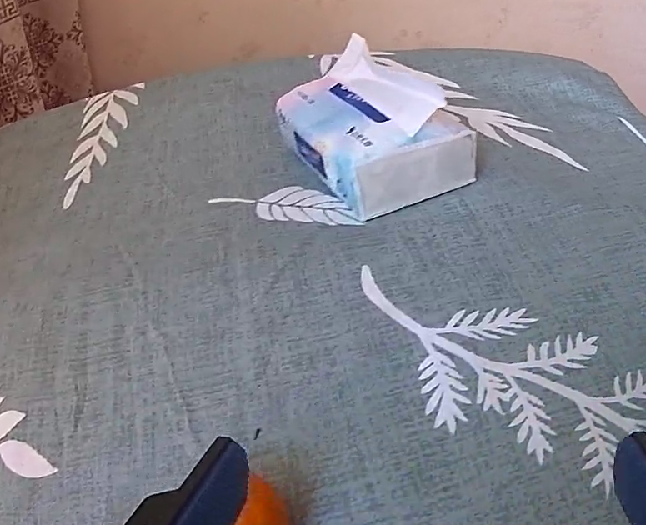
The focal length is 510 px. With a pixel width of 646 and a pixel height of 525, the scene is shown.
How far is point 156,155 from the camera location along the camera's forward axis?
403mm

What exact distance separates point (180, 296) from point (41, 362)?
9.2 cm

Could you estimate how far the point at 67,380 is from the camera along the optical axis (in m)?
0.245

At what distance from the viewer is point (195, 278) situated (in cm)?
29.1

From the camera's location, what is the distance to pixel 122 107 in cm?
45.3

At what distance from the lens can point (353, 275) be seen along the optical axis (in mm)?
280

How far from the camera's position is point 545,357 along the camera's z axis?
0.740 ft

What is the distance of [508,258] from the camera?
0.281 meters

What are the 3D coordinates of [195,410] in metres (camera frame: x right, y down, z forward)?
(-0.061, 0.067, 0.227)

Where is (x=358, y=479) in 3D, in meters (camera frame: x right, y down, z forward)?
(0.012, 0.086, 0.193)

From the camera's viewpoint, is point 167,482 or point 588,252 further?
point 588,252

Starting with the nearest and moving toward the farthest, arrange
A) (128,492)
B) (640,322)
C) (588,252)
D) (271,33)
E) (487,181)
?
1. (128,492)
2. (640,322)
3. (588,252)
4. (487,181)
5. (271,33)

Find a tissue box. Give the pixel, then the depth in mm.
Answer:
[378, 151], 294 mm

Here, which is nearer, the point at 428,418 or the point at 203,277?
the point at 428,418

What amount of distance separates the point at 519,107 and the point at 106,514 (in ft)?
1.431

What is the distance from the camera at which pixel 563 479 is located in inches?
6.99

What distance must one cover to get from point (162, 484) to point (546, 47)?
3.980ft

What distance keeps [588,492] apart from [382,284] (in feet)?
0.491
